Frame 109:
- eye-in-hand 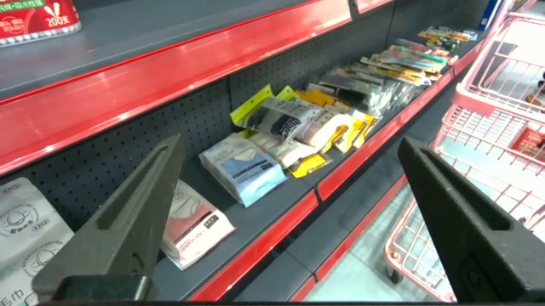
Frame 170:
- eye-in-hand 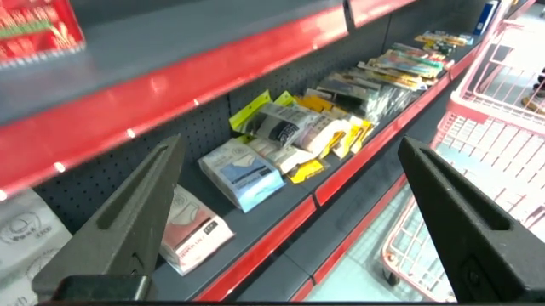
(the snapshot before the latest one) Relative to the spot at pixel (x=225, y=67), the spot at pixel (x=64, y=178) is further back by 289 millimetres.
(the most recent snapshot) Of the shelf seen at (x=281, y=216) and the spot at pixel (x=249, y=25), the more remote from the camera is the shelf seen at (x=281, y=216).
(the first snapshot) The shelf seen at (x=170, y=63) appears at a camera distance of 236 millimetres.
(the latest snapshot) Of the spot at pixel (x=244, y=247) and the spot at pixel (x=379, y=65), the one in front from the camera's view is the spot at pixel (x=244, y=247).
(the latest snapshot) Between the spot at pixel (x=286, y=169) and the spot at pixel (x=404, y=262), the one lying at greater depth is the spot at pixel (x=404, y=262).
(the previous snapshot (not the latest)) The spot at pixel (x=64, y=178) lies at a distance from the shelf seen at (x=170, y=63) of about 477 millimetres.
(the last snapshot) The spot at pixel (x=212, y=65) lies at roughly 266 millimetres from the camera.
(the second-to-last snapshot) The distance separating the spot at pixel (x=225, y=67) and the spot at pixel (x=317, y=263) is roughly 806 millimetres.
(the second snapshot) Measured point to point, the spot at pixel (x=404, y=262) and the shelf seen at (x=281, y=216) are 687 millimetres apart.
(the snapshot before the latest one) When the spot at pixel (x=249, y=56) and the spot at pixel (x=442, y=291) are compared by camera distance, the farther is the spot at pixel (x=442, y=291).
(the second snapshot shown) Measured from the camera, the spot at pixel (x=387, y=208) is 1218 millimetres away.
